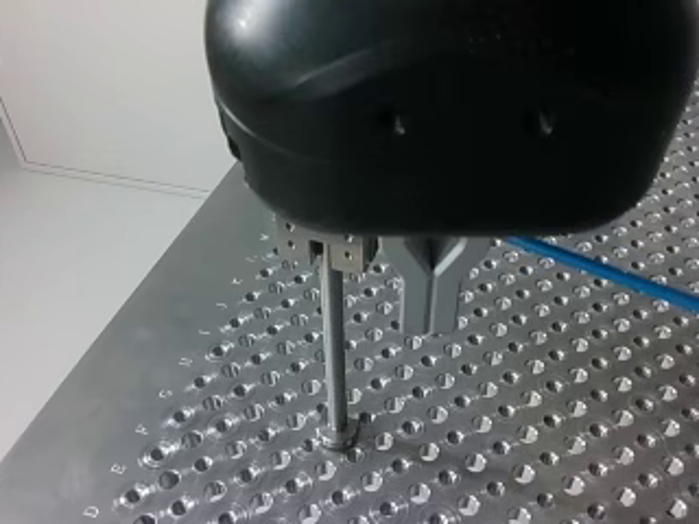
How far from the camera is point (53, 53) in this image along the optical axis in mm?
1407

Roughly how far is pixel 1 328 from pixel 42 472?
3.808 ft

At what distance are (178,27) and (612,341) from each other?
1181 mm

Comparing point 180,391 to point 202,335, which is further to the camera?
point 202,335

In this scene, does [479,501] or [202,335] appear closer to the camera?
[479,501]

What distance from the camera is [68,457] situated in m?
0.285

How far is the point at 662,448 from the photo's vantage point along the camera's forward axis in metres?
0.280

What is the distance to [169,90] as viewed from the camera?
141.1 centimetres

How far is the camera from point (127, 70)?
4.586ft

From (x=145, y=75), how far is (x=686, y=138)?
117.1 centimetres

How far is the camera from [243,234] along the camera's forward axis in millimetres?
399

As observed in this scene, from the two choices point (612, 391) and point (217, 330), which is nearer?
point (612, 391)

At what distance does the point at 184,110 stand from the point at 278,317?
119.1cm

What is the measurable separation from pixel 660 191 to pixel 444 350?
206 millimetres

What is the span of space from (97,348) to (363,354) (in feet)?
0.428

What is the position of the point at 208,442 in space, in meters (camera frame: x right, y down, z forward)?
(-0.061, 0.078, 0.288)

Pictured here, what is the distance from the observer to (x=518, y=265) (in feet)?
1.224

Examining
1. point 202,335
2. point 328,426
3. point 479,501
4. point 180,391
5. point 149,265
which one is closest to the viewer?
point 479,501

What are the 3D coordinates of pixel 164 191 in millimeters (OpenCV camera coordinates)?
(-441, -169, 1618)

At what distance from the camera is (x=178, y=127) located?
147.5 centimetres

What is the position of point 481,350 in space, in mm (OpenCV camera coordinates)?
(65, 44, 325)

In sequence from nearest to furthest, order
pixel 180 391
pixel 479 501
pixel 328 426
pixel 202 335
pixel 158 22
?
1. pixel 479 501
2. pixel 328 426
3. pixel 180 391
4. pixel 202 335
5. pixel 158 22

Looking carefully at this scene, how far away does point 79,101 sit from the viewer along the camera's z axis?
1.481 m
